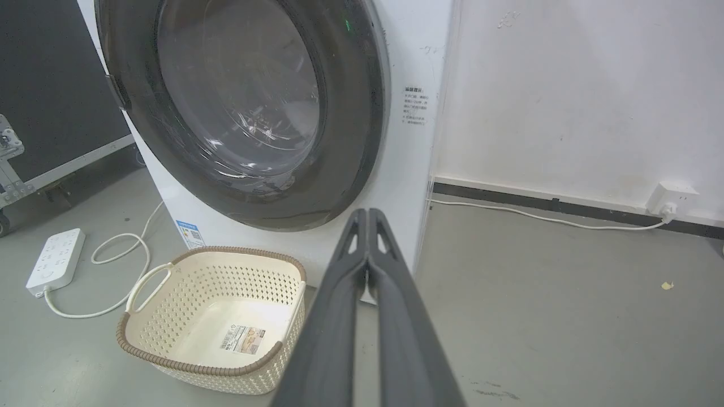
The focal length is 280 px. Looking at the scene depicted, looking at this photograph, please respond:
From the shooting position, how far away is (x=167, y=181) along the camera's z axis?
60.9cm

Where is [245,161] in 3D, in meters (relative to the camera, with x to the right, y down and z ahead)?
(-0.219, -0.077, 0.525)

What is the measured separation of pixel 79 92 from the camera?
36.21 inches

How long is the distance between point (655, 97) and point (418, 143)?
767mm

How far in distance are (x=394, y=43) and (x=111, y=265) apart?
94.5cm

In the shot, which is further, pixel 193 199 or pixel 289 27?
pixel 193 199

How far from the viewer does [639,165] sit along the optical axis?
761 mm

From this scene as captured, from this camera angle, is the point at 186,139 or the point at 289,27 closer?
the point at 289,27

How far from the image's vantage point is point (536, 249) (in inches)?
30.83

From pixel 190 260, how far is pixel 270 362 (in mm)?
309

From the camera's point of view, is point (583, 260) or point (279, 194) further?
point (583, 260)

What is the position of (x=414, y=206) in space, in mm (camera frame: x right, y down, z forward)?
(84, 6, 432)

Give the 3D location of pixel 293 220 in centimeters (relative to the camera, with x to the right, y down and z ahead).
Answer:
(-11.3, 3.2, 47.4)

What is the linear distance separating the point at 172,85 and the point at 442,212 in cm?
79.3

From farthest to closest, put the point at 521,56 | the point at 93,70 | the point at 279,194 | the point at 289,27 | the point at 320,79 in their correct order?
1. the point at 93,70
2. the point at 521,56
3. the point at 279,194
4. the point at 289,27
5. the point at 320,79

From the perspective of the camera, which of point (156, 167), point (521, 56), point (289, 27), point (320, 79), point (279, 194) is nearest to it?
point (320, 79)

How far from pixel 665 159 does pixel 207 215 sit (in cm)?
122.4

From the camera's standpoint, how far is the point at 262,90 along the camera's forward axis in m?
0.454

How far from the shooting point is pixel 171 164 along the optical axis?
519 mm

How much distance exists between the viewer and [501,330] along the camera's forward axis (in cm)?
59.4

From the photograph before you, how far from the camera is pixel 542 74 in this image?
715 mm

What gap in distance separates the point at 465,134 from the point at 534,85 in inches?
8.62

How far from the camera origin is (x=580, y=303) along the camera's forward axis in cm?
63.6
